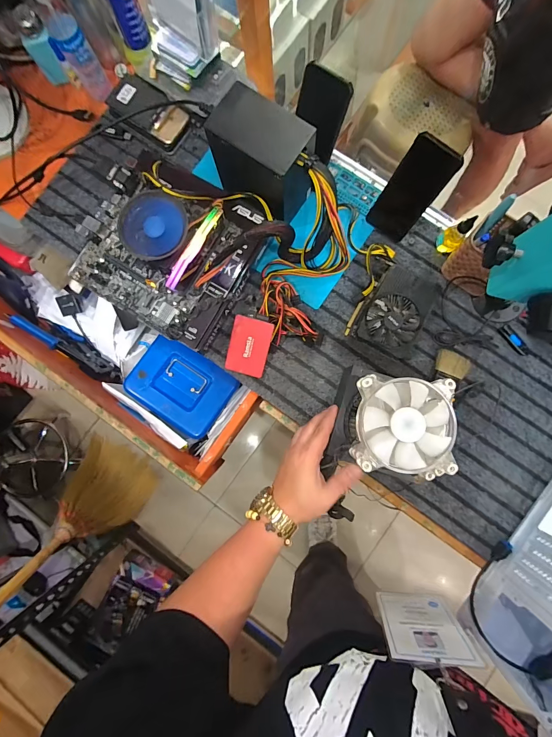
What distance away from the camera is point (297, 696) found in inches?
10.85

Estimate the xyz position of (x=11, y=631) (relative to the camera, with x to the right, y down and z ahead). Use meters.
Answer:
(-0.584, 0.580, 0.711)

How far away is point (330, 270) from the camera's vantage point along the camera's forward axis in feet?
1.911

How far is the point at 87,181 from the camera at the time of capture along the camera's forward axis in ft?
2.050

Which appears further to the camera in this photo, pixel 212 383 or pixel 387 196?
pixel 212 383

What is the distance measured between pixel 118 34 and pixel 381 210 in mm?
587

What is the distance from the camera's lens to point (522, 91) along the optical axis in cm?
64.8

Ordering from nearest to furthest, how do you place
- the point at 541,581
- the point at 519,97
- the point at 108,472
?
1. the point at 541,581
2. the point at 519,97
3. the point at 108,472

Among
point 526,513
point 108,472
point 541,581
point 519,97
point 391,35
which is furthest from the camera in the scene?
point 108,472

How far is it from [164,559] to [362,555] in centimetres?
79.2

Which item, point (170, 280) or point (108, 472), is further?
point (108, 472)

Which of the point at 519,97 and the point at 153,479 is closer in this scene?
the point at 519,97

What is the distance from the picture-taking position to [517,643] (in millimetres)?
521

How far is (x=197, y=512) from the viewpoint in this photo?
138.7cm

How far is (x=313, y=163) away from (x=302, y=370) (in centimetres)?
32.3

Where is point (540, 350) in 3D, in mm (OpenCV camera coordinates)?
(471, -33, 574)

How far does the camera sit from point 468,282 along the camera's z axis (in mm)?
548

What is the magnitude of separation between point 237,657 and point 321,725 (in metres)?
1.150

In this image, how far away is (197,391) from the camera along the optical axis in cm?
66.5

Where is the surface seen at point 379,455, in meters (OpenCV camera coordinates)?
(0.133, 0.112, 0.415)

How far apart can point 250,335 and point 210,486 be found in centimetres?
101.8

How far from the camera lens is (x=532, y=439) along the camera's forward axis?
1.841 feet

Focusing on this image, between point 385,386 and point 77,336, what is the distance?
71.5 centimetres
